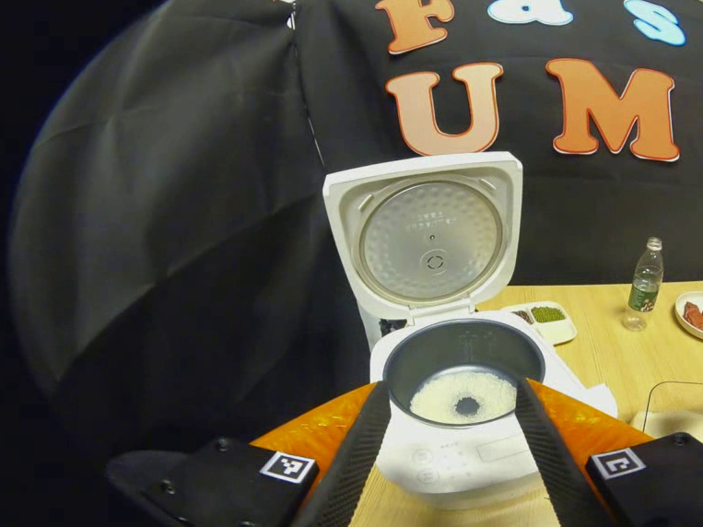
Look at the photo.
### I want to know how far the point at (263, 221) is from the point at (615, 107). I need it in inches. Digits only.
37.8

### Of the point at (615, 107) and the point at (274, 268), which one is farther from the camera?
point at (274, 268)

### Which one is farther, camera-wise: the point at (316, 284) or the point at (210, 204)?
point at (316, 284)

### Please verify whether the lens is less than 5 in from the point at (332, 476).
yep

### Estimate the real-world distance between the point at (234, 292) and the point at (274, 268). I need it in inches. Digits only.
6.3

### So how far away from us is the point at (263, 221) in this picture? I need it in inches. Digits only.
30.8

